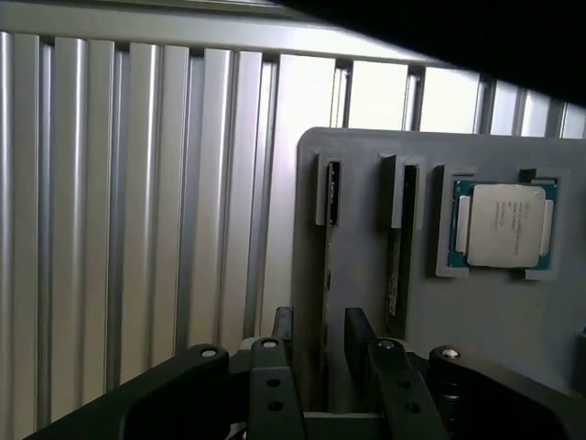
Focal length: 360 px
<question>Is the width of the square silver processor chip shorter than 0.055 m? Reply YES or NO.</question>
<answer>YES</answer>
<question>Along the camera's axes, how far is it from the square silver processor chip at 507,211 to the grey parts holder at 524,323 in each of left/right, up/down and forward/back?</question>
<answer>0.022 m right, 0.063 m down and 0.021 m forward</answer>
